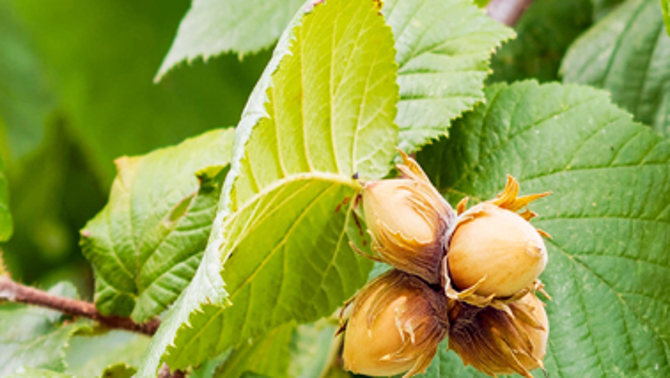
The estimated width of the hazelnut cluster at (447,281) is 4 centimeters.
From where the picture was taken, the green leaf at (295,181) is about 26 centimeters away.
